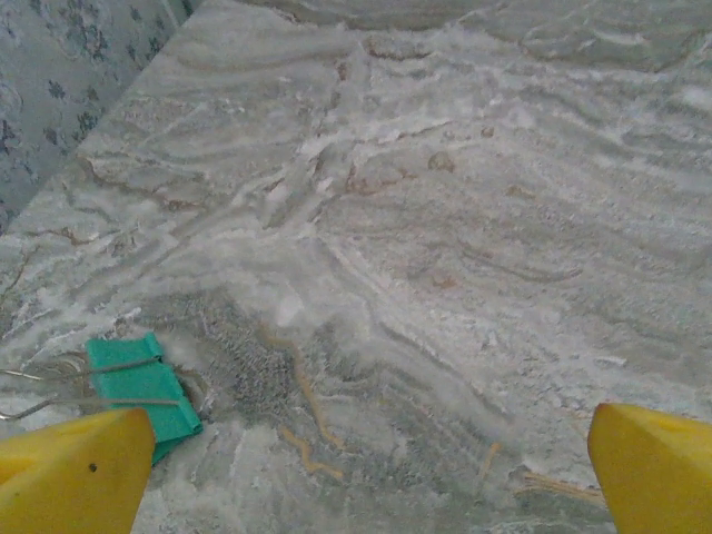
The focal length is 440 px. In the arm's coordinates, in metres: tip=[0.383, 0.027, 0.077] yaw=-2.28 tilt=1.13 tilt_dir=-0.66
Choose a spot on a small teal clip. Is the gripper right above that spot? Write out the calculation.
Small teal clip: pixel (139, 384)
Where the gripper would land: (389, 493)
Error right in the picture ~ -0.090 m
Error up in the picture ~ 0.035 m
Picture right, in the arm's axes = (cos(yaw), sin(yaw)) = (cos(-2.28), sin(-2.28)) = (-0.651, -0.759)
Picture up, in the arm's axes = (-sin(yaw), cos(yaw)) = (0.759, -0.651)
Move = error right * picture right + error up * picture up = -0.090 * (-0.651, -0.759) + 0.035 * (0.759, -0.651) = (0.085, 0.046) m
New position = tip + move = (0.383, 0.027) + (0.085, 0.046) = (0.468, 0.073) m
Length of the move = sqrt(0.085**2 + 0.046**2) = 0.097 m
Lined up (within 0.02 m)? 0.097 >= 0.02, so no
